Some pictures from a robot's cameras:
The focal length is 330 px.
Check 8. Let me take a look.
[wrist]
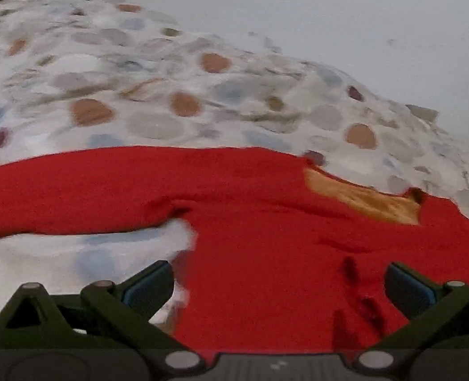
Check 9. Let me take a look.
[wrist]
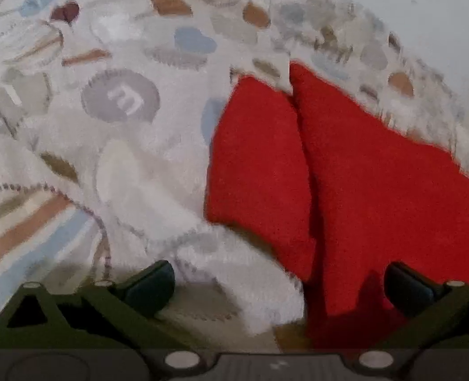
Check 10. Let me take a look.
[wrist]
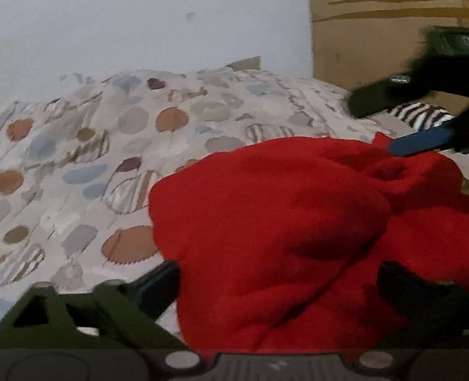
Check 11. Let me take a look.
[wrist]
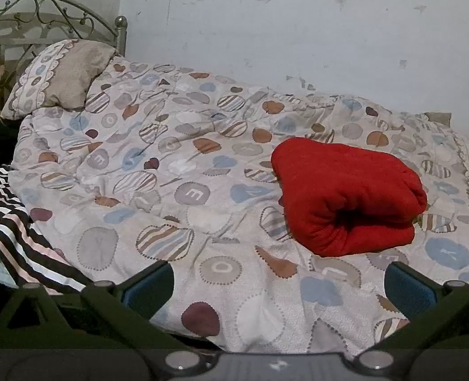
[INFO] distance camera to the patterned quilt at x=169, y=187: 21.7 inches
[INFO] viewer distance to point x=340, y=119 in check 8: 21.9 inches
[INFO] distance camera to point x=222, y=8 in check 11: 66.4 inches
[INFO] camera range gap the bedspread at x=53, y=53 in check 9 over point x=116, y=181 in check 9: 2.6 inches
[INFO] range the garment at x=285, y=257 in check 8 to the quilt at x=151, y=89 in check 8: 13.4 inches
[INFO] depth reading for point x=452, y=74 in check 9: 51.0 inches
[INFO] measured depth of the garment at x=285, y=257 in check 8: 10.0 inches
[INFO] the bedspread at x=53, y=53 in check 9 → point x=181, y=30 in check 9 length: 5.7 inches
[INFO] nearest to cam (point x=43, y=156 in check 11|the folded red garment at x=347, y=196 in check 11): the folded red garment at x=347, y=196 in check 11
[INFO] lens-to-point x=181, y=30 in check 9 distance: 13.0 inches
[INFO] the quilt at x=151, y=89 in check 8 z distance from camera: 18.6 inches
